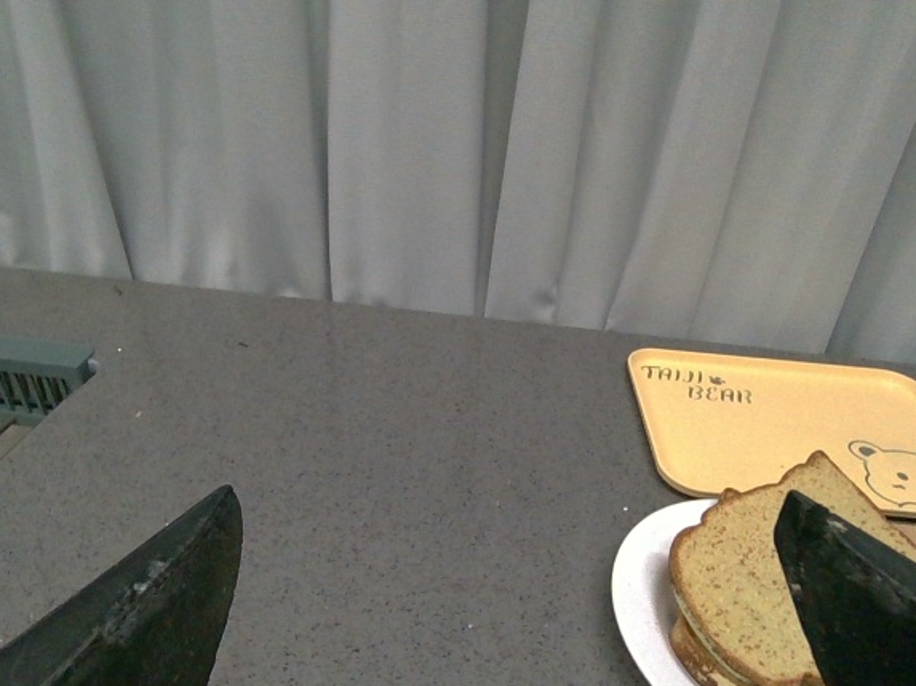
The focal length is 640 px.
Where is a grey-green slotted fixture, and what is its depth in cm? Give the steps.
Pixel: (8, 374)
Endpoints: (7, 418), (15, 336)
Size in the image = √((15 - 7)² + (418 - 336)²) = 82 px
True size ≈ 8.6 cm
Depth = focal length · true size / size in the image = 640 · 8.6 / 82 = 67.1 cm
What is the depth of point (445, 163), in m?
0.660
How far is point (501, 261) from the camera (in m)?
0.705
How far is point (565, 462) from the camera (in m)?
0.539
